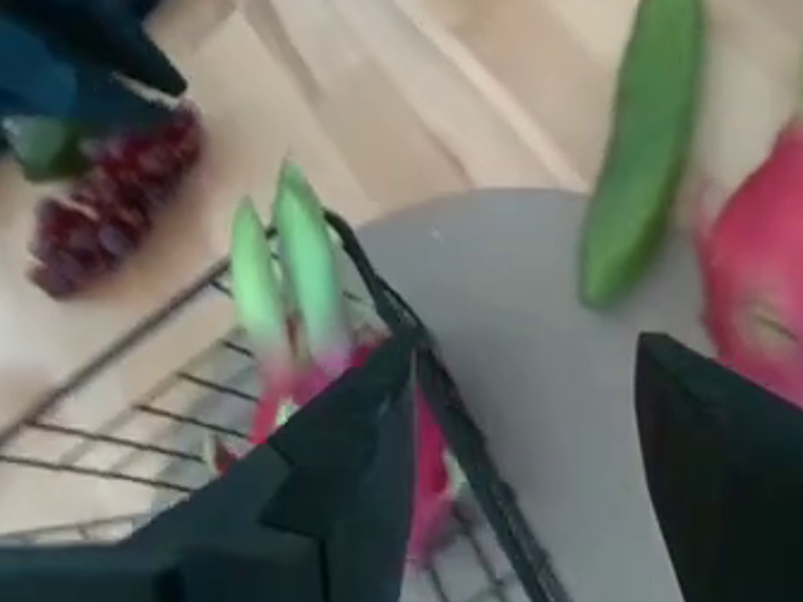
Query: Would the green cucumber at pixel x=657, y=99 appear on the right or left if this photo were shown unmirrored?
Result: Right
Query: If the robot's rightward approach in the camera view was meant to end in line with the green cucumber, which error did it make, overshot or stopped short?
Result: Stopped short
